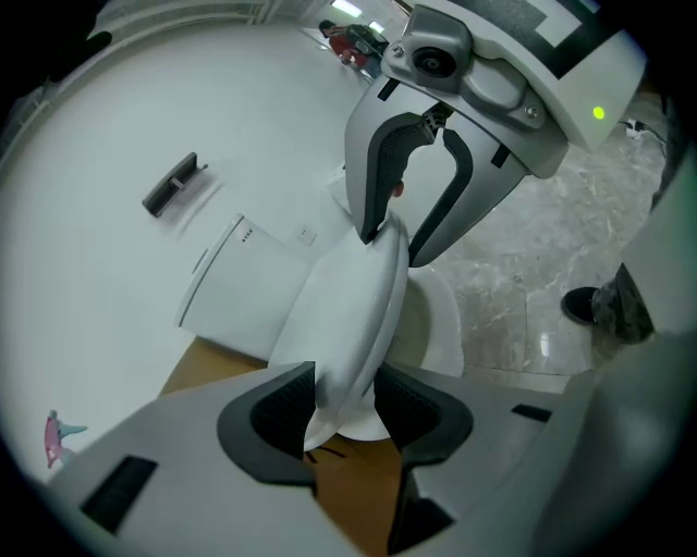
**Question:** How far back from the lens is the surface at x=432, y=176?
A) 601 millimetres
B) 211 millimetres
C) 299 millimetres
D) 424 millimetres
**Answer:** A)

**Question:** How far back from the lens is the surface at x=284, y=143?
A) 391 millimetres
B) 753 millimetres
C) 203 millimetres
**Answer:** B)

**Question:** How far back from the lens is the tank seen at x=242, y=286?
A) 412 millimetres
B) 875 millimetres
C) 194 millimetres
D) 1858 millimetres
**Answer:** A)

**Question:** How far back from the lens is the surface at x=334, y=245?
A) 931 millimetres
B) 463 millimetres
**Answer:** A)

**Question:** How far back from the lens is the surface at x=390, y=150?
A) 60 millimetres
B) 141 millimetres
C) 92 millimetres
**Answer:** C)

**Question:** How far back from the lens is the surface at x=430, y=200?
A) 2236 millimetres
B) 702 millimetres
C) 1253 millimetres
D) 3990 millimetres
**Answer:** B)

